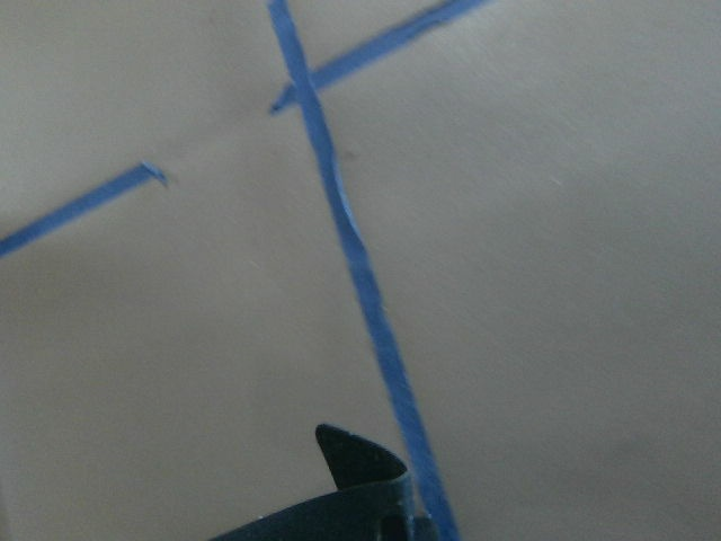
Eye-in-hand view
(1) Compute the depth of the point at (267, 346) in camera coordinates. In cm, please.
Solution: approximately 23 cm
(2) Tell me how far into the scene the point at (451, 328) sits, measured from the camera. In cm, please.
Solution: approximately 20 cm
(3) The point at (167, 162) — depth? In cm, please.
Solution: approximately 25 cm
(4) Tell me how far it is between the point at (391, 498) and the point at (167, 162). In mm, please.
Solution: approximately 209 mm
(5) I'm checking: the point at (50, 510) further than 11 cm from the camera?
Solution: yes
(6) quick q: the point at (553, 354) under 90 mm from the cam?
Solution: no
